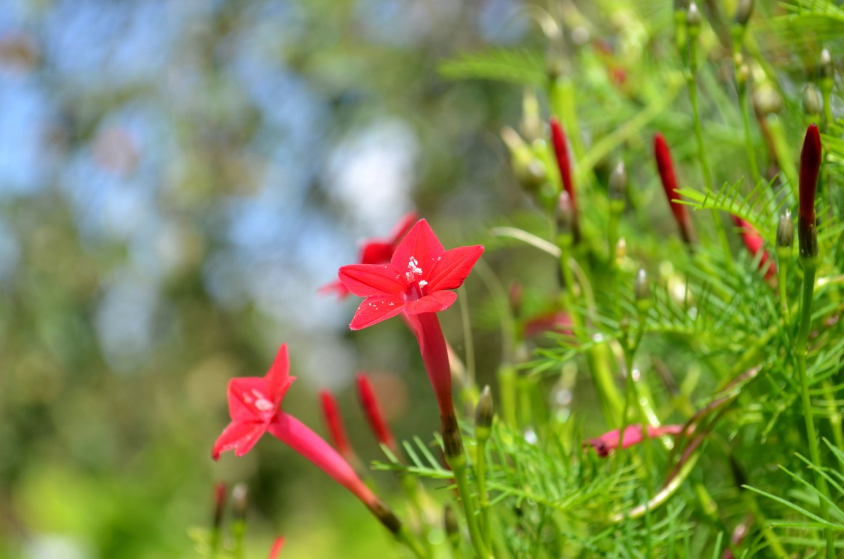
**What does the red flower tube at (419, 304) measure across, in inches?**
Just about 0.9in.

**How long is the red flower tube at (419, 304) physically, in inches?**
Maybe 1.3in.

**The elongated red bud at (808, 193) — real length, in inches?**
Somewhere around 0.7in.

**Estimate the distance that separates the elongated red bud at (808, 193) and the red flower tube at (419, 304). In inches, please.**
Looks like 2.2in.

